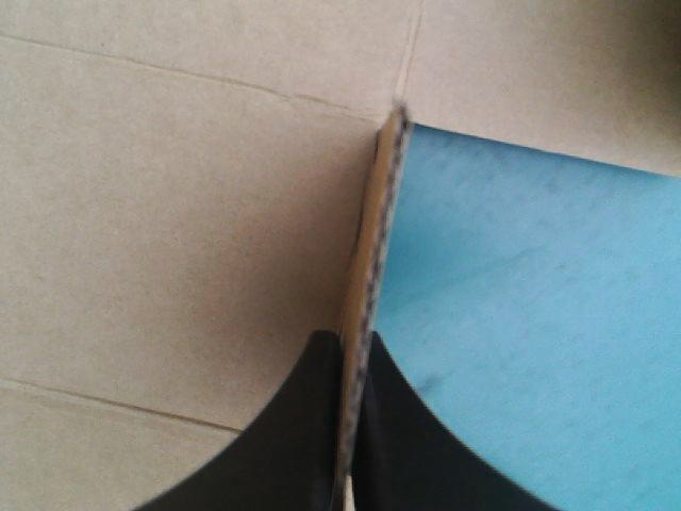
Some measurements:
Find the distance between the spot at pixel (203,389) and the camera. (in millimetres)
roughly 181 mm
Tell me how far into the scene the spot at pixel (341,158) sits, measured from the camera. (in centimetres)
roughly 16.7 cm
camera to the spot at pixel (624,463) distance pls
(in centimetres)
roughly 18.9 cm
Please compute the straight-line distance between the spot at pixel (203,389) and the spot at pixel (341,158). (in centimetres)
roughly 9.2 cm
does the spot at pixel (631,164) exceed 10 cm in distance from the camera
yes
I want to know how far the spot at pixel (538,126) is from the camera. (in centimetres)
roughly 16.7 cm
